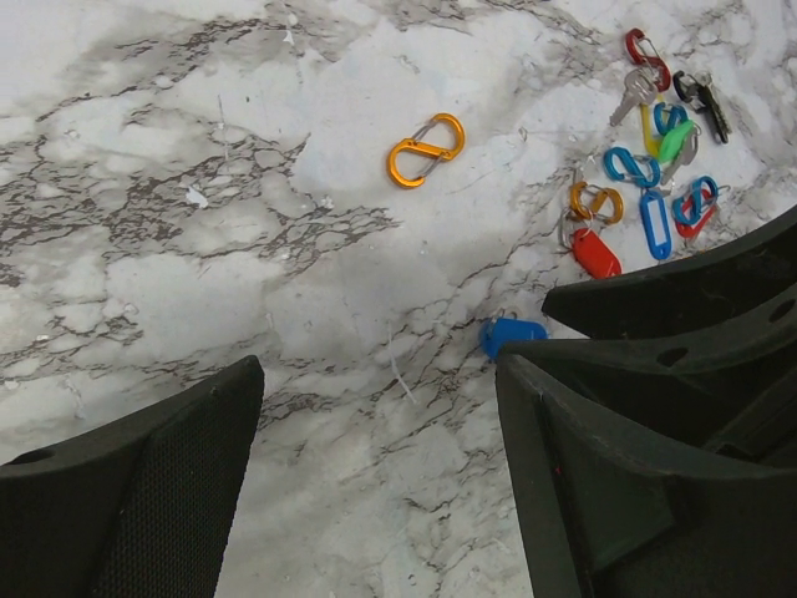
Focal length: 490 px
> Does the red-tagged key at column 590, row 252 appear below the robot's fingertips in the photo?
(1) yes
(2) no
2
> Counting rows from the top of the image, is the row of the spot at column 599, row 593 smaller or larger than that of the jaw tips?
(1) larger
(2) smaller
1
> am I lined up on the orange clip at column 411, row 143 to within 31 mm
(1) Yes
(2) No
1
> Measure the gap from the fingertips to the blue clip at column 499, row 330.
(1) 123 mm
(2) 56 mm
1
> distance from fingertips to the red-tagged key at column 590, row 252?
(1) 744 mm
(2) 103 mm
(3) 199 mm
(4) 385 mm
3
